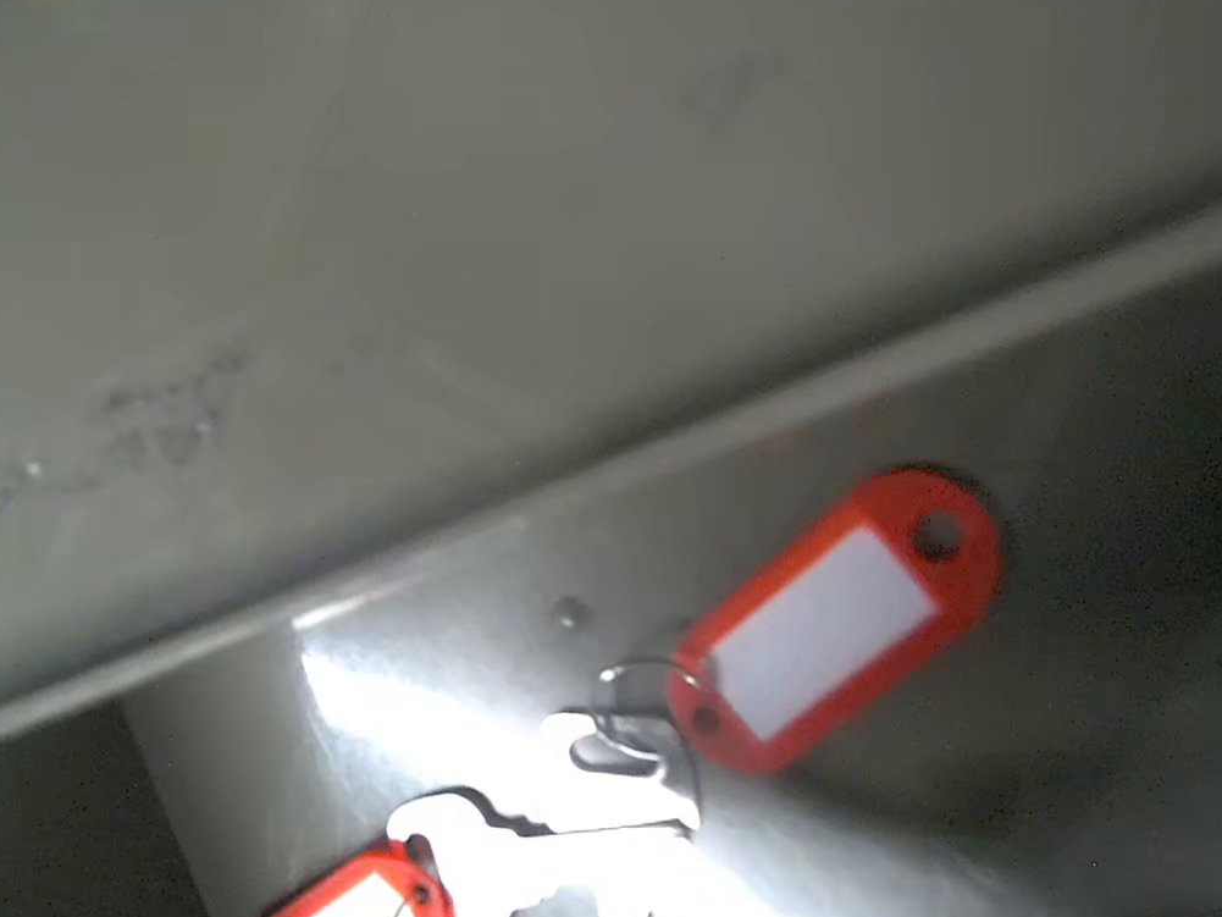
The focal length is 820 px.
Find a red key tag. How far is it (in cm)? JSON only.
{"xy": [879, 591], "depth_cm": 10.9}
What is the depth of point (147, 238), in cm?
7.3
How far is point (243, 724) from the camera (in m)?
0.149
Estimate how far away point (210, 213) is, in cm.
7.1
